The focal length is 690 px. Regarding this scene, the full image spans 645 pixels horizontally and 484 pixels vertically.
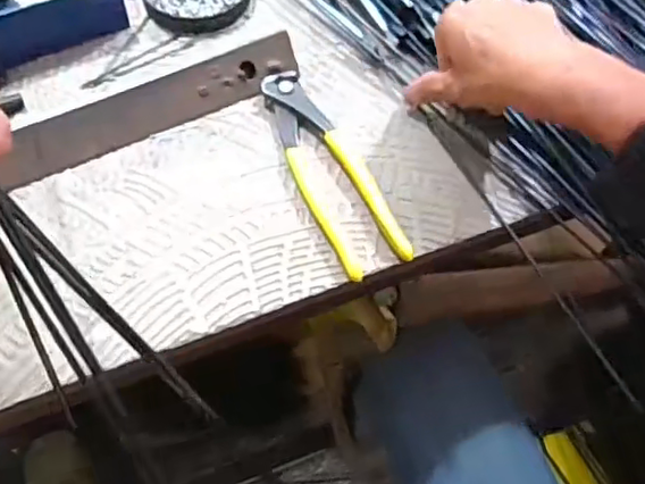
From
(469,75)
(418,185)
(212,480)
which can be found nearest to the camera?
(469,75)

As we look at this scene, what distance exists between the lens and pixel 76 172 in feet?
1.536

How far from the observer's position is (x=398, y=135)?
49.7 cm

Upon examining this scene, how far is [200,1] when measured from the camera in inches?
21.16

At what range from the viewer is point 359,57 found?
1.732 ft

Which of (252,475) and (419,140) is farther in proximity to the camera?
(252,475)

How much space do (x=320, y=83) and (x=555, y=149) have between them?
6.94 inches

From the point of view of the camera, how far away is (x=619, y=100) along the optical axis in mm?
365

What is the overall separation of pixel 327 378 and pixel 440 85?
76.5cm

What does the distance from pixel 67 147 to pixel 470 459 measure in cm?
39.3

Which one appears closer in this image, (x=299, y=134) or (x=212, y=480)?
(x=299, y=134)

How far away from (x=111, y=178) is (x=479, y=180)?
252 millimetres

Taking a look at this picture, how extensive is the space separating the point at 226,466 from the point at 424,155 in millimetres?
761

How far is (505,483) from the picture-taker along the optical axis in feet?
1.794

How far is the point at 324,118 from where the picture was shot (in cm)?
48.7

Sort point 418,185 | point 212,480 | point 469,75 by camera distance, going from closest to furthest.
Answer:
1. point 469,75
2. point 418,185
3. point 212,480

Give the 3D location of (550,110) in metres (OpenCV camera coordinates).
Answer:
(0.128, -0.074, 0.389)

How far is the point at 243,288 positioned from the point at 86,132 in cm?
15.5

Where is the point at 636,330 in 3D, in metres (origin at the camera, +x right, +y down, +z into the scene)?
(0.322, 0.090, 0.707)

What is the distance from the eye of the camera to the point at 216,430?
42.92 inches

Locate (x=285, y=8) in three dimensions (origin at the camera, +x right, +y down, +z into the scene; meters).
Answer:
(-0.030, -0.187, 0.552)

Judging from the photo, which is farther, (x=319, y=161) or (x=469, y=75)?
(x=319, y=161)

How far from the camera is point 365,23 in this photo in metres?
0.538
